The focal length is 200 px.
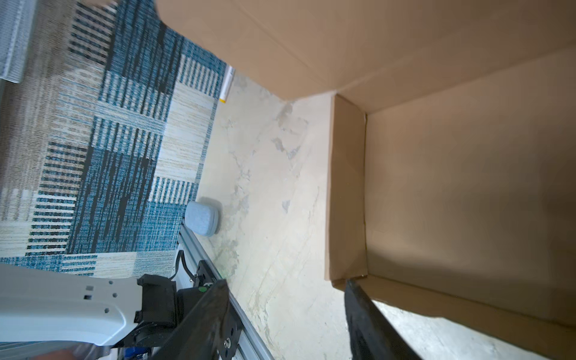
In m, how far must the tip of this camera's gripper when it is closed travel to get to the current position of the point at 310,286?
0.162

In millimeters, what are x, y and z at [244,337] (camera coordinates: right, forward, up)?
(-62, 316, -232)

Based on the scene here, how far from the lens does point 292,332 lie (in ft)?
0.812

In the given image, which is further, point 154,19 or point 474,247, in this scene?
point 154,19

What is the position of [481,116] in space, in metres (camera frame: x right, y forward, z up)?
(0.144, 0.148, 0.042)

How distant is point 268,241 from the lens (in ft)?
1.015

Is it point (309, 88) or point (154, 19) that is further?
point (154, 19)

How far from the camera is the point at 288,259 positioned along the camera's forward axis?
272 mm

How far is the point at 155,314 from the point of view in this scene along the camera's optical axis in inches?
11.65

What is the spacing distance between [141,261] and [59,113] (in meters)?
0.404

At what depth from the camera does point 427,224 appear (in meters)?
0.162

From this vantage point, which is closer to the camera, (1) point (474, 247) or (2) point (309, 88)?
(1) point (474, 247)

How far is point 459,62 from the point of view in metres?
0.143

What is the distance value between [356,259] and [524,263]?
0.339 ft

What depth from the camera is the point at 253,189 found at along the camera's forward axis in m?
0.365

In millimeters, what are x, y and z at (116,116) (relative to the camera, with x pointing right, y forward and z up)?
(-420, 505, 143)

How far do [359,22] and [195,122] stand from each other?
589 millimetres

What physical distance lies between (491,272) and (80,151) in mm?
721

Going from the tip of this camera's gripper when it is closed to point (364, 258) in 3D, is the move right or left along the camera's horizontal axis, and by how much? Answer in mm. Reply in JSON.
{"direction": "right", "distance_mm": 74}

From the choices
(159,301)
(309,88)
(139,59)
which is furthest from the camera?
(139,59)

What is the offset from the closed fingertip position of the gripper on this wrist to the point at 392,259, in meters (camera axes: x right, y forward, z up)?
(0.094, 0.083, -0.016)

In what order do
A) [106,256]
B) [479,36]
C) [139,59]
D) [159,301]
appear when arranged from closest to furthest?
[479,36]
[159,301]
[139,59]
[106,256]

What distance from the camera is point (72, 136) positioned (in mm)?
466

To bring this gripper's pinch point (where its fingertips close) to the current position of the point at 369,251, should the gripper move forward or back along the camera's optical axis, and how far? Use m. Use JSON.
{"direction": "forward", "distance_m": 0.100}

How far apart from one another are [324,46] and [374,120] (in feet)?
0.336

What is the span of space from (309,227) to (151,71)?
56.3 cm

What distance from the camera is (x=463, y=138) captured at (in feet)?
0.505
